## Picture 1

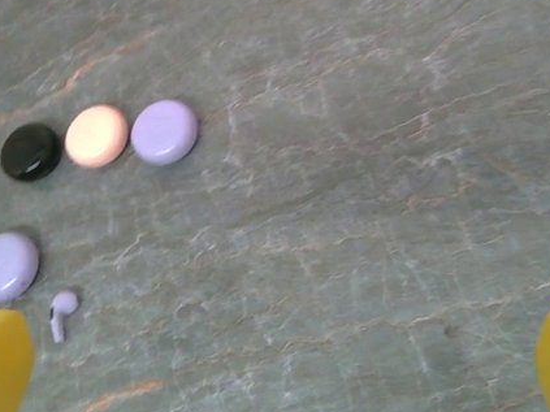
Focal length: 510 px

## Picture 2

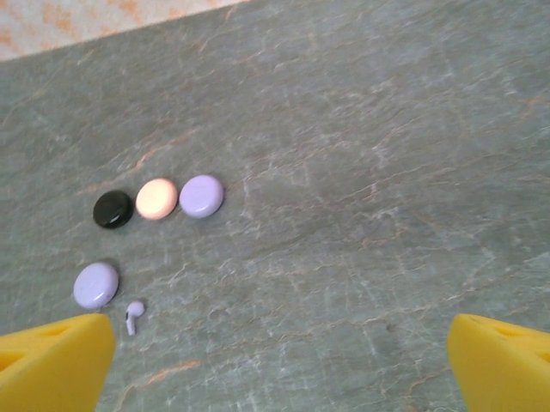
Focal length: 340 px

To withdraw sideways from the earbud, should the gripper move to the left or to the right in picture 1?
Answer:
Right
